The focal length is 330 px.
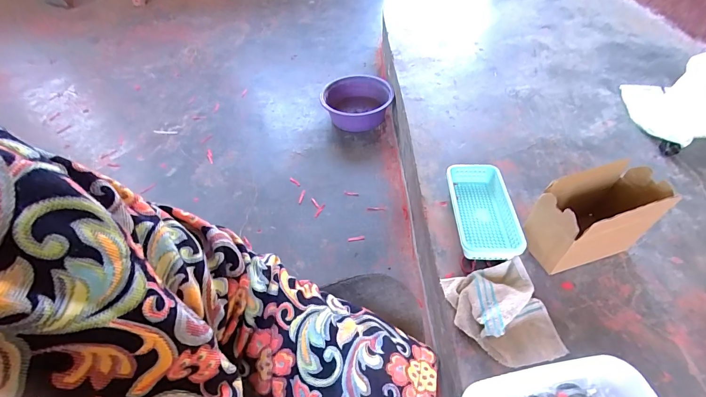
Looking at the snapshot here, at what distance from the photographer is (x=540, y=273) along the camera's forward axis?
2.337 feet

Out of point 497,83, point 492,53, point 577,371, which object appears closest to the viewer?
point 577,371

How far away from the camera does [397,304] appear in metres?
0.376

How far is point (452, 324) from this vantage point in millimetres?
656

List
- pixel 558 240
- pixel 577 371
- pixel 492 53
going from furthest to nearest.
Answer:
pixel 492 53 → pixel 558 240 → pixel 577 371

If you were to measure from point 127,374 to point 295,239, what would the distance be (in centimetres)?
86.4

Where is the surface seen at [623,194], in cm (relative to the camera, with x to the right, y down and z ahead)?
(55.0, -0.7, 67.6)

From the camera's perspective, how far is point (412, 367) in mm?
301

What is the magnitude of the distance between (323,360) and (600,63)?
4.832 ft

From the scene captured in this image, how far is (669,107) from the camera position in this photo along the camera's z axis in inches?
37.99

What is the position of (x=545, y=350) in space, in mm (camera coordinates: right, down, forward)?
(350, 277, 607)

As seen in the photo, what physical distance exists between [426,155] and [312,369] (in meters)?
0.772

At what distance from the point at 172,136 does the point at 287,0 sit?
166.4cm

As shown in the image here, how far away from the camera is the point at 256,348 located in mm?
303

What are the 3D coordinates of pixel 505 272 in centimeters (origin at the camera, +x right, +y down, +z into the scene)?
(32.2, 15.6, 70.2)

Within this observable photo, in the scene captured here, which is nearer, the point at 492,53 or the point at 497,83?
the point at 497,83

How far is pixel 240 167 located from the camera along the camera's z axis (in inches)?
50.20

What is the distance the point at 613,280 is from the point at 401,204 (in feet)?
1.838

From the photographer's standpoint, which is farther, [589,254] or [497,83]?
[497,83]

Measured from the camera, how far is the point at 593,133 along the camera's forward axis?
0.991m

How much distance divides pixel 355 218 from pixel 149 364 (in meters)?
0.878

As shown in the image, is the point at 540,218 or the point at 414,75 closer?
the point at 540,218

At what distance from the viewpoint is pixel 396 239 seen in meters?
1.002
